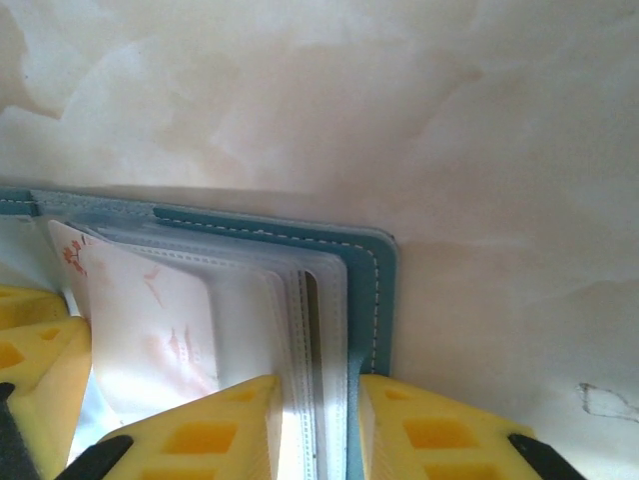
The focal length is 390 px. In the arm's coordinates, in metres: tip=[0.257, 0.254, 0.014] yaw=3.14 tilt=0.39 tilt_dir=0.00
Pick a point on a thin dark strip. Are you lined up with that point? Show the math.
Thin dark strip: at (312, 320)
Going straight down, the gripper lands at: (322, 392)
Offset right in the image ≈ -0.002 m
Offset up in the image ≈ 0.023 m
Image right, in the arm's axes = (cos(yaw), sin(yaw)) = (cos(3.14), sin(3.14)) = (-1.000, 0.002)
Image up, in the arm's axes = (-sin(yaw), cos(yaw)) = (-0.002, -1.000)
Move = offset right × image right + offset up × image up = -0.002 × (-1.000, 0.002) + 0.023 × (-0.002, -1.000) = (0.002, -0.023) m
Goal = tip + move = (0.257, 0.254) + (0.002, -0.023) = (0.259, 0.231) m
Distance to move = √(0.002² + (-0.023)²) = 0.023 m
Lined up (within 0.02 m)? 0.023 ≥ 0.02, so no
